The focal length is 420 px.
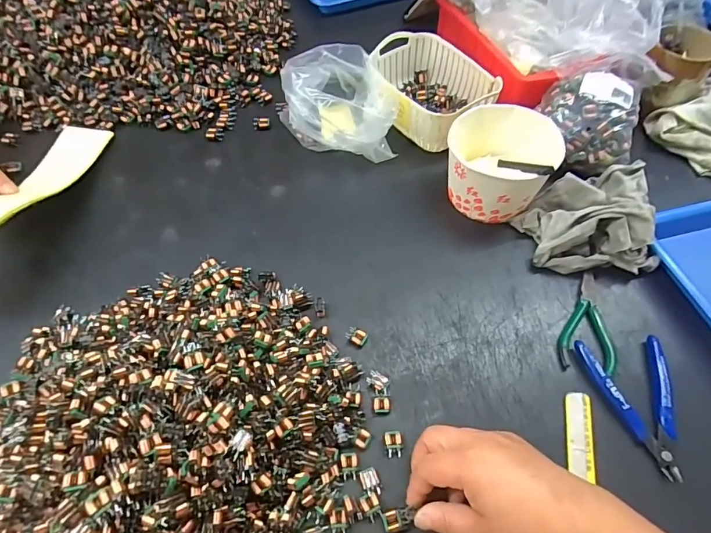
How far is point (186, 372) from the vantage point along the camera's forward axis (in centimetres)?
32.5

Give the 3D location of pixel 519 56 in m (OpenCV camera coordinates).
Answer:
(0.211, -0.269, 0.545)

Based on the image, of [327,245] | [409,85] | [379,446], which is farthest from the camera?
[409,85]

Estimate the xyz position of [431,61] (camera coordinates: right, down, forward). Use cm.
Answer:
(10.8, -28.9, 60.0)

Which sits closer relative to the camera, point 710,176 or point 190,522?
point 190,522

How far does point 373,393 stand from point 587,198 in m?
0.312

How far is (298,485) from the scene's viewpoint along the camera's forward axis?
32.3 cm

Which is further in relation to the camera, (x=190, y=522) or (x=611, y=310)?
(x=611, y=310)

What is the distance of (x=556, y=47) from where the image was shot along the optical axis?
0.539 meters

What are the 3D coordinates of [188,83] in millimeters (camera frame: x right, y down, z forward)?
(-235, -258, 597)

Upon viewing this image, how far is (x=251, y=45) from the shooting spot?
0.640 meters

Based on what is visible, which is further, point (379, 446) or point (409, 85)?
point (409, 85)

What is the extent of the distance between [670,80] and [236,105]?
55.4cm

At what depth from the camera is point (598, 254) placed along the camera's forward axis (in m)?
0.447

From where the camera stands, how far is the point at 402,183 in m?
0.529

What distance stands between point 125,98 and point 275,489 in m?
0.544

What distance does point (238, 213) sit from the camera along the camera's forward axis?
0.503 metres

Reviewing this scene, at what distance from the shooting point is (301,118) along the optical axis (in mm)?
510

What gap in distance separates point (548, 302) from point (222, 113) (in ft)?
1.576

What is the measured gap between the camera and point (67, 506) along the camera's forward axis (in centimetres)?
28.1

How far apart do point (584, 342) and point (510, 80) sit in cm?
33.6

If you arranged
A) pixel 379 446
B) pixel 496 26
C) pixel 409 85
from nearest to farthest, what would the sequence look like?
1. pixel 379 446
2. pixel 496 26
3. pixel 409 85

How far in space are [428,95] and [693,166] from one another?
1.119 ft
